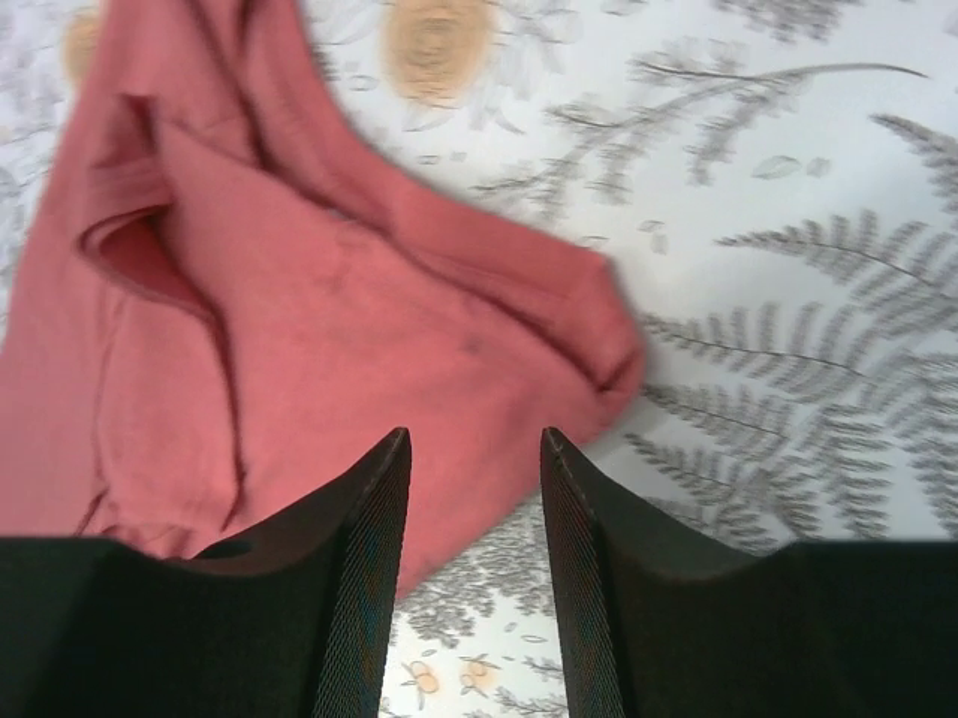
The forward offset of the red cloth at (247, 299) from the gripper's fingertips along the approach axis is 3.6 in.
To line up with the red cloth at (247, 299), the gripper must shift left.
